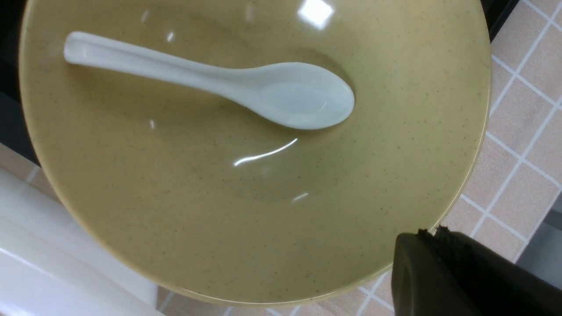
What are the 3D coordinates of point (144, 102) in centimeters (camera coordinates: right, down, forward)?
(-7.9, -3.5, 22.7)

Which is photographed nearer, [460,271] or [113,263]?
[460,271]

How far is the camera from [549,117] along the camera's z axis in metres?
0.292

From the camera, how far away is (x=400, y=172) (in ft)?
0.737

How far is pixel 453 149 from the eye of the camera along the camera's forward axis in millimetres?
209

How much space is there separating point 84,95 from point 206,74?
0.063m

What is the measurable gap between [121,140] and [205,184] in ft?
0.174

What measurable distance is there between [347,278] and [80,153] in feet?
0.463

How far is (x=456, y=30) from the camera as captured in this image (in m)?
0.210

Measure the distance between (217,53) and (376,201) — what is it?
5.30 inches

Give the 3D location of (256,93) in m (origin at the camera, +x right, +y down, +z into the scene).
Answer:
(-0.016, -0.042, 0.241)

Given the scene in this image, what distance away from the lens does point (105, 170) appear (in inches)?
7.76

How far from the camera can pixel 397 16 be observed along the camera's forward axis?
0.761 ft

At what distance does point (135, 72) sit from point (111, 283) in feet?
0.364

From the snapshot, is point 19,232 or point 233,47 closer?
point 19,232

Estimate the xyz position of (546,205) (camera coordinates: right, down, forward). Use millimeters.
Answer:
(195, 31, 294)

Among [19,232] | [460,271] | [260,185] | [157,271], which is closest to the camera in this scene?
[460,271]

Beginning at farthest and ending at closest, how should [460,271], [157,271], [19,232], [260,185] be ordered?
[260,185], [157,271], [19,232], [460,271]

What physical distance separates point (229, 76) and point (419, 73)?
110 millimetres

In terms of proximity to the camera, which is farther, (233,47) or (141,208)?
(233,47)

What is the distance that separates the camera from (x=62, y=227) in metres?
0.213

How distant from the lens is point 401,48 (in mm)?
235

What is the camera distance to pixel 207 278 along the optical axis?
0.622 feet
